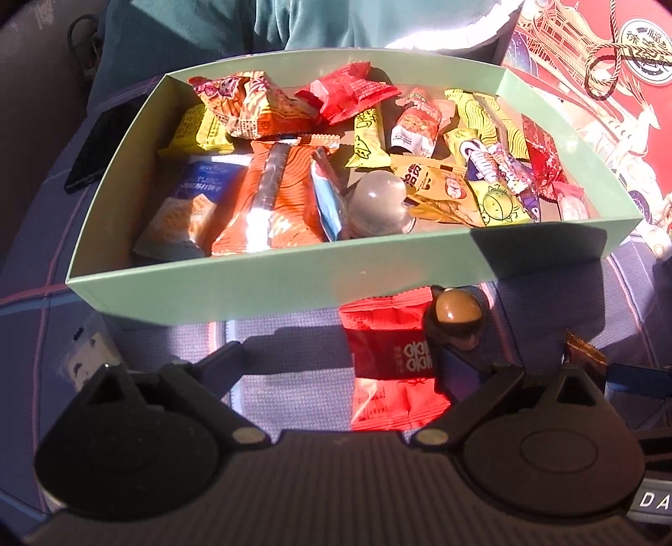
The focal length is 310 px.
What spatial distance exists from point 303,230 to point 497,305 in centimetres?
12.5

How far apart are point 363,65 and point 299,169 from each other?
5.84 inches

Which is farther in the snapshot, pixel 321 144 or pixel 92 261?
pixel 321 144

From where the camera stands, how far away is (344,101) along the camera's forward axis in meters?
0.236

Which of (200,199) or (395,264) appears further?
(200,199)

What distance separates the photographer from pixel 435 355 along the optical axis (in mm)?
142

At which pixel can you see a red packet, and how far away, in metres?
[390, 357], 0.143 metres

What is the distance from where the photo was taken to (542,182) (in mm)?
213

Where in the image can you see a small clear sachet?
(87, 360)

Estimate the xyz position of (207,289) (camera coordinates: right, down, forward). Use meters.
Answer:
(-0.059, 0.009, 0.131)

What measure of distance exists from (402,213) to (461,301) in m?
0.062

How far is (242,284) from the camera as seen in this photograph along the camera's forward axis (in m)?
0.133

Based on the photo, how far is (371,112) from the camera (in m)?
0.236

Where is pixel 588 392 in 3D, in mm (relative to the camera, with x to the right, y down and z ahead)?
(74, 36, 65)

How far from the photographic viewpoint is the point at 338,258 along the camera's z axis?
0.128m

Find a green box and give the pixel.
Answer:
(261,289)

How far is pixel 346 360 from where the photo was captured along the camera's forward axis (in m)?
0.156

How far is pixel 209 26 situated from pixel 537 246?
0.529 meters

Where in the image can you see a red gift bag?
(608, 84)

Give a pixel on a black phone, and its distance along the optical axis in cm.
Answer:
[100, 142], 25.2 cm

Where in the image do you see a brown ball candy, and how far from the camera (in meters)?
(455, 313), 0.159 meters

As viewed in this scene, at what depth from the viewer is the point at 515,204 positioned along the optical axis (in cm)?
18.3

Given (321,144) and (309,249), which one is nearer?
(309,249)
